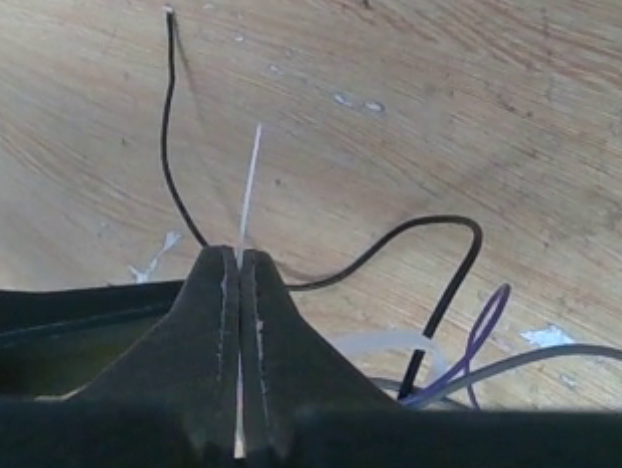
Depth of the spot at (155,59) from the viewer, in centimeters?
Maybe 38.1 cm.
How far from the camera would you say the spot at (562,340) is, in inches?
Approximately 10.3 in.
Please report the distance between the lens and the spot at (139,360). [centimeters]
It's 9.1 cm away.
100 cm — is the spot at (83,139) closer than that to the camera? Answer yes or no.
Yes.
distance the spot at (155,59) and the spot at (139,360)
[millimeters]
It's about 313 mm.
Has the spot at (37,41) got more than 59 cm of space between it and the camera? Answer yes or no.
No.
